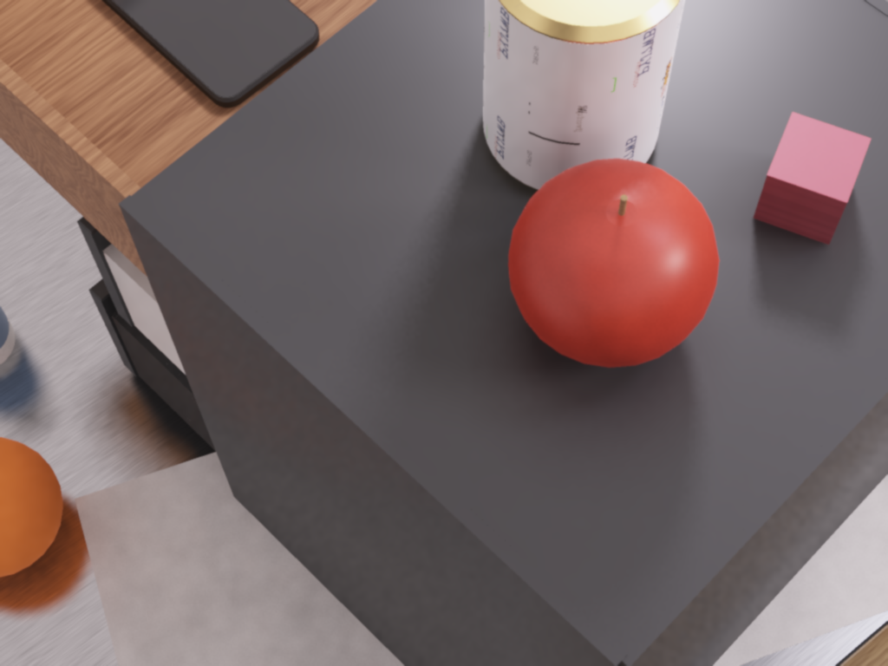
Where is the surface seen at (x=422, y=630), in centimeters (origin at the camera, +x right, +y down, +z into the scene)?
(-1.1, 15.2, 76.5)

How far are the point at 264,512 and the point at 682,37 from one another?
389mm

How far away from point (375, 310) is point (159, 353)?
0.31m

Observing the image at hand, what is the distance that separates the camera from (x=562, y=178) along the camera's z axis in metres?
0.55

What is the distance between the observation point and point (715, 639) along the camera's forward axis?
76.1 centimetres

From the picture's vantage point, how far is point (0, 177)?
1.04 m

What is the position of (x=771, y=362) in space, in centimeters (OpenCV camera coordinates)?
(12.8, 1.2, 58.8)

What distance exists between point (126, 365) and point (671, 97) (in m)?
0.45

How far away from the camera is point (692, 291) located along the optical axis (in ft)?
1.77

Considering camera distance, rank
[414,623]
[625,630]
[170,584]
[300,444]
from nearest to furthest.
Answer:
[625,630]
[300,444]
[414,623]
[170,584]

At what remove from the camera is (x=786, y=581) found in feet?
2.88

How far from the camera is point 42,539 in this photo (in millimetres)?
876

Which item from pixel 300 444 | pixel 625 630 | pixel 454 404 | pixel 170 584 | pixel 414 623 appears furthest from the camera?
pixel 170 584

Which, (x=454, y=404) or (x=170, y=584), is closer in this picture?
(x=454, y=404)

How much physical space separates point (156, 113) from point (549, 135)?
0.28 meters

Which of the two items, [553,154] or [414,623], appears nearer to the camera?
[553,154]

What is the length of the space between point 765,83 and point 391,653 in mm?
417

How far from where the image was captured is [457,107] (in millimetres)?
644

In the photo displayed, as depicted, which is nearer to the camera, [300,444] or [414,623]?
[300,444]

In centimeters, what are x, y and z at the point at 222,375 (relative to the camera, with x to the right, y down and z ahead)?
(-10.4, 2.0, 70.5)

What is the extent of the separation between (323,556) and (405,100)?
0.980ft

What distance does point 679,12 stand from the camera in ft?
1.79

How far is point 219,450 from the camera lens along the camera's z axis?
85.4cm
